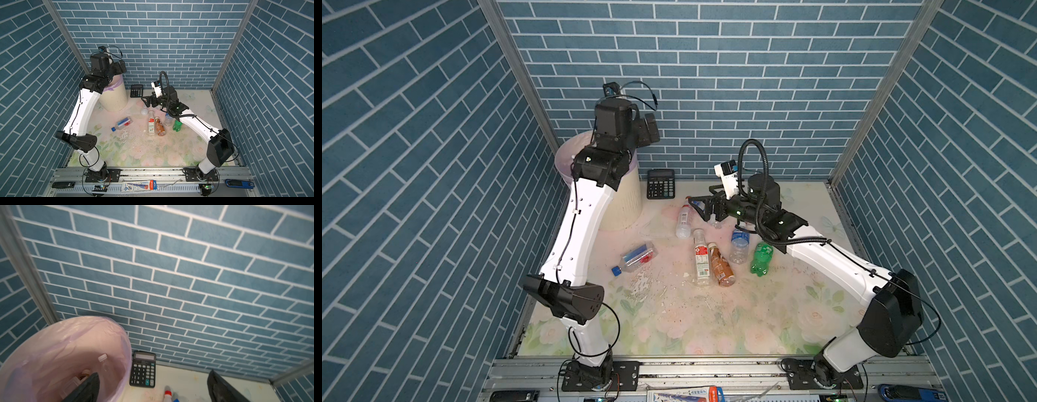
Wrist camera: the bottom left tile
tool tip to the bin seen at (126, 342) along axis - 7.4 inches
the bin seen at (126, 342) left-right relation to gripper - Left
